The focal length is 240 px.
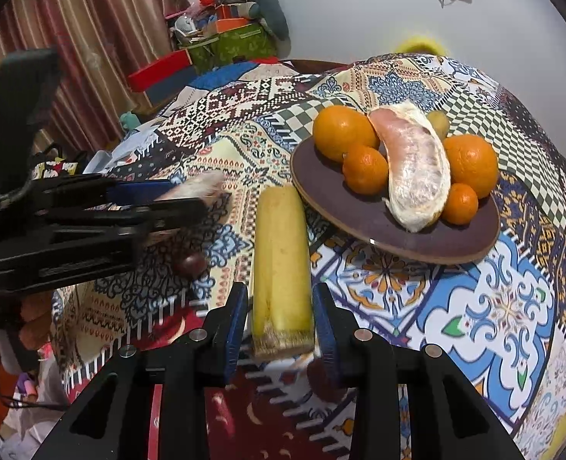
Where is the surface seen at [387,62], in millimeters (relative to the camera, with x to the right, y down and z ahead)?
(189, -298, 316)

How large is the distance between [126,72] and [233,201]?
178.1 centimetres

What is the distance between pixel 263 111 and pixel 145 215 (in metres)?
0.225

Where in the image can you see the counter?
[507, 313]

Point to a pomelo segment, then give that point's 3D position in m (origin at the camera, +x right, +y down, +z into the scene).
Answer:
(415,170), at (0.094, -0.042, 0.147)

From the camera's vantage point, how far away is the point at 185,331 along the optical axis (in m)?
0.131

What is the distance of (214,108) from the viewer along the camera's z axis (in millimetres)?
312

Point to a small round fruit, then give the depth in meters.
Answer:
(188, 264), 0.149 meters

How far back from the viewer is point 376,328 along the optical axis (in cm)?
12.2

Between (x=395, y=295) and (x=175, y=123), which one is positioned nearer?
(x=395, y=295)

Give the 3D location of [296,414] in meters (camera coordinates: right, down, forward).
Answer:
(0.008, 0.095, 0.096)

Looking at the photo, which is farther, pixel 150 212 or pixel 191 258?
pixel 191 258

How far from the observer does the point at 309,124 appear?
9.67 inches

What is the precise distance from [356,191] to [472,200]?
0.094 metres

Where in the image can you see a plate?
(461,243)

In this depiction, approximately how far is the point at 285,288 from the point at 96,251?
8.4cm

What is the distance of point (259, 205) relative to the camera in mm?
155

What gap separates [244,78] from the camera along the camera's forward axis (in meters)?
0.782

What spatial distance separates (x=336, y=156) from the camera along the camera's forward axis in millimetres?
189

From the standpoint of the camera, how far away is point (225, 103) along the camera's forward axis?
12.28 inches

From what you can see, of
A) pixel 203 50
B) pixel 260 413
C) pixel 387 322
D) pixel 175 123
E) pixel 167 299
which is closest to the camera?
pixel 260 413
